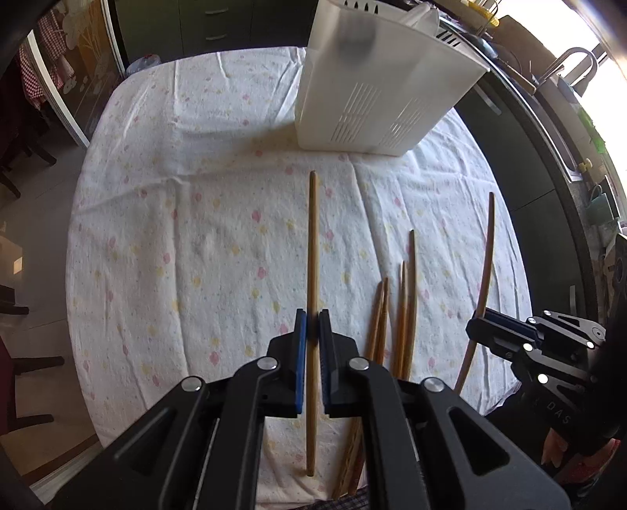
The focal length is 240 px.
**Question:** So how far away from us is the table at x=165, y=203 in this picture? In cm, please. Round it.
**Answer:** 19

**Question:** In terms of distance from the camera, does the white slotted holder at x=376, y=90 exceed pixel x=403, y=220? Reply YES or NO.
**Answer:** NO

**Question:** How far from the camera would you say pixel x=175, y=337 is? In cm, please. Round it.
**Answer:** 16

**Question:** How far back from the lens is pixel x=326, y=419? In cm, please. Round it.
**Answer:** 17

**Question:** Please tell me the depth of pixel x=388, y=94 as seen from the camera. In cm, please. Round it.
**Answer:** 15

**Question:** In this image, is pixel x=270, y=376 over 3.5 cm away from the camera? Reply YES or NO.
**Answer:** YES

